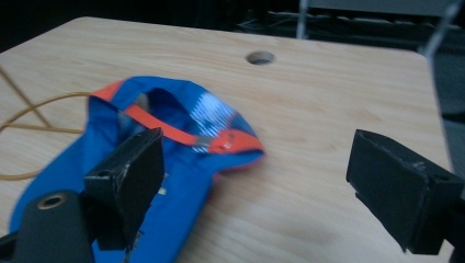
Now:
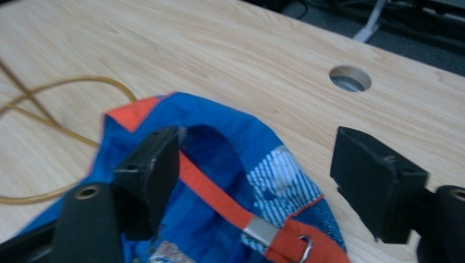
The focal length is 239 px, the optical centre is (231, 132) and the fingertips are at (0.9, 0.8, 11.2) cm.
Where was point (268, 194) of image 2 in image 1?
[206, 123]
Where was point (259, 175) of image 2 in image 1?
[197, 112]
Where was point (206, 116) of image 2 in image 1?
[157, 84]
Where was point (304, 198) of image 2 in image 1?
[227, 116]
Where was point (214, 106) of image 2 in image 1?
[161, 79]
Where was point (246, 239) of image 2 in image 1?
[196, 149]
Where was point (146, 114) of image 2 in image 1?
[117, 89]
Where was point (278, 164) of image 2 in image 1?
[207, 102]
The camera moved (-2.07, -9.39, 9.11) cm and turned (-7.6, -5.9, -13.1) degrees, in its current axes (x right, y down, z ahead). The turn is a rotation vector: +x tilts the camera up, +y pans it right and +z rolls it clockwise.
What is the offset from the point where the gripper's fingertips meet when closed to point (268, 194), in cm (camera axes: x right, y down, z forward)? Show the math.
Match in image 1: (206, 123)
Lens distortion: small
Without the rotation = (206, 123) rotated by (7.6, 5.9, 13.1) degrees = (237, 89)
Disparity in y = 89 - 194 = -105 px
Pixels from centre = 89 - 132 = -43 px
Depth = (focal length × move down - pixels from centre × move ahead) / disparity = (239 × (-9.39) - (-43) × 9.11) / (-105) = (-2244.21 - (-391.73)) / (-105) = -1852.48 / (-105) = 17.6 cm
Right of the camera = (x - centre x) × depth / focal length = (268 - 231) × 17.6 / 239 = 2.7 cm
Down from the camera = (y - centre y) × depth / focal length = (194 - 132) × 17.6 / 239 = 4.6 cm
From the fingertips = (right, down, depth) - fingertips = (2.7, 4.6, 17.6) - (0.9, 0.8, 11.2) = (1.8, 3.8, 6.4) cm
Between the fingers? no
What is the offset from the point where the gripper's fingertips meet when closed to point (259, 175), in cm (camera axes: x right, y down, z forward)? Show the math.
Match in image 1: (197, 112)
Lens distortion: small
Without the rotation = (197, 112) rotated by (7.6, 5.9, 13.1) degrees = (230, 76)
Disparity in y = 76 - 175 = -99 px
Pixels from centre = 76 - 132 = -56 px
Depth = (focal length × move down - pixels from centre × move ahead) / disparity = (239 × (-9.39) - (-56) × 9.11) / (-99) = (-2244.21 - (-510.16)) / (-99) = -1734.05 / (-99) = 17.5 cm
Right of the camera = (x - centre x) × depth / focal length = (259 - 231) × 17.5 / 239 = 2.1 cm
Down from the camera = (y - centre y) × depth / focal length = (175 - 132) × 17.5 / 239 = 3.1 cm
From the fingertips = (right, down, depth) - fingertips = (2.1, 3.1, 17.5) - (0.9, 0.8, 11.2) = (1.2, 2.3, 6.3) cm
Between the fingers? no
